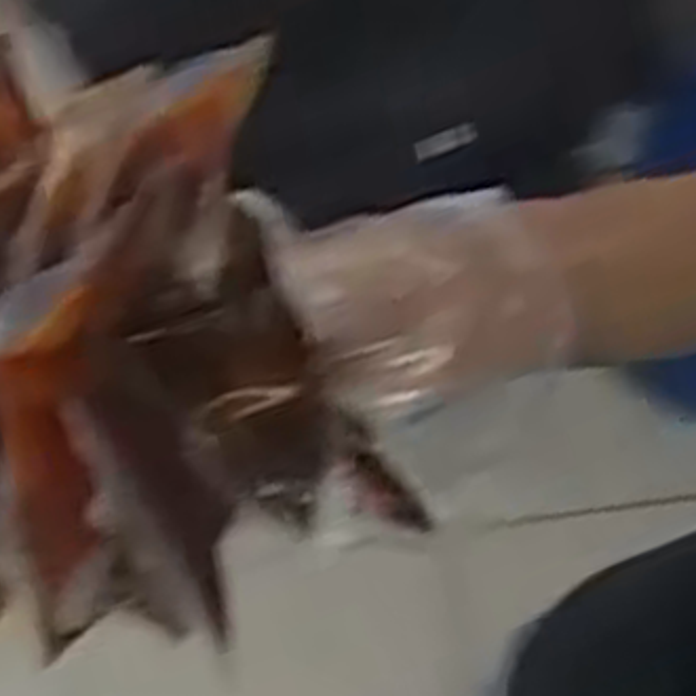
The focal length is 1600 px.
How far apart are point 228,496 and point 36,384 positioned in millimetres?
90

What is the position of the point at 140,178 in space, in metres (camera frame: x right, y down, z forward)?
(-0.051, -0.042, 0.396)

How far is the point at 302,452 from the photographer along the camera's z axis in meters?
0.441

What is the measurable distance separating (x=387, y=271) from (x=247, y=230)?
6.6cm

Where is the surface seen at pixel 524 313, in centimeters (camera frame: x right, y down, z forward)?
(5.5, -1.1, 50.3)

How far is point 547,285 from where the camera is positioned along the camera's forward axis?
0.504 metres

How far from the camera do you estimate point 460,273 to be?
0.497m

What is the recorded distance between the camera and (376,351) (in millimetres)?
489

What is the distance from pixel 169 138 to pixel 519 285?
143 mm

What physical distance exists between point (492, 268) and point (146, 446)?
0.154 m

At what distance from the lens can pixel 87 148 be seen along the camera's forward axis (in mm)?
382

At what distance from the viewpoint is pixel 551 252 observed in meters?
0.506

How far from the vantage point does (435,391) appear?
0.498m

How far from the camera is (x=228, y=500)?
1.430ft

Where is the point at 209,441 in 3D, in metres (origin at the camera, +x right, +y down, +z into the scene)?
(-0.038, 0.026, 0.437)

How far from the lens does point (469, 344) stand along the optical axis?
0.498 meters
